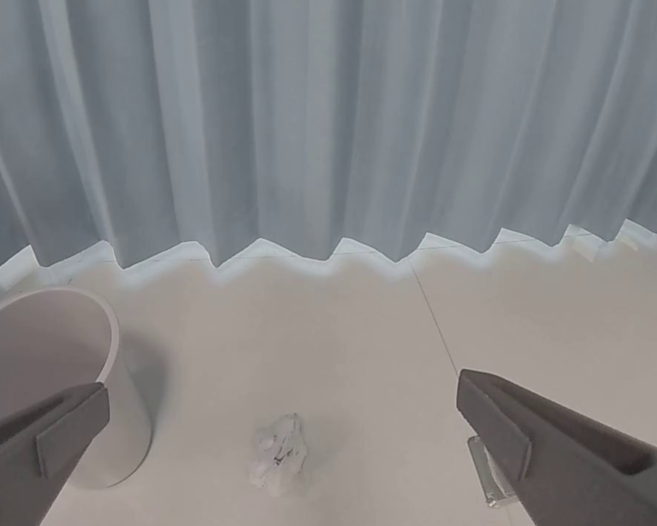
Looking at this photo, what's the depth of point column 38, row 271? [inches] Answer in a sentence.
Point column 38, row 271 lies at roughly 30.4 inches from the camera.
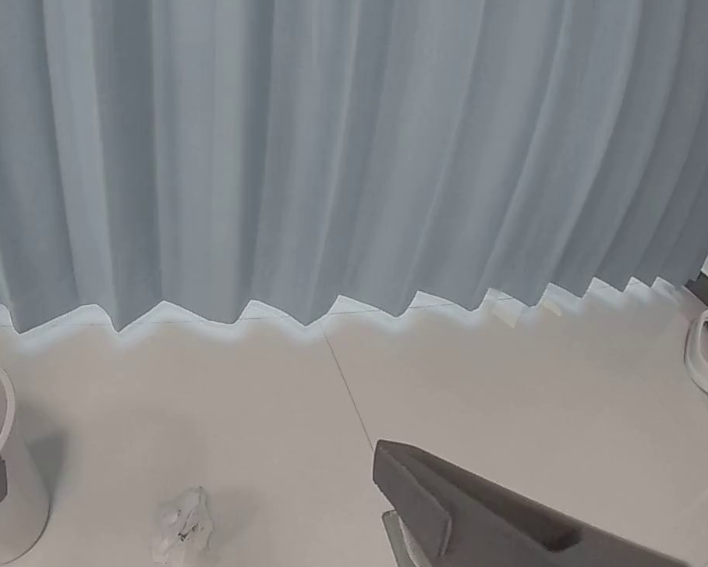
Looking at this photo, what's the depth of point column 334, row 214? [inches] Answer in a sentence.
Point column 334, row 214 lies at roughly 27.7 inches from the camera.
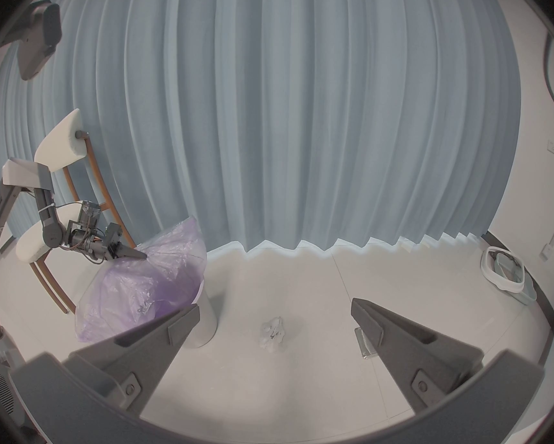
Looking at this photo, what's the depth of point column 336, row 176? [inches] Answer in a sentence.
Point column 336, row 176 lies at roughly 23.8 inches from the camera.
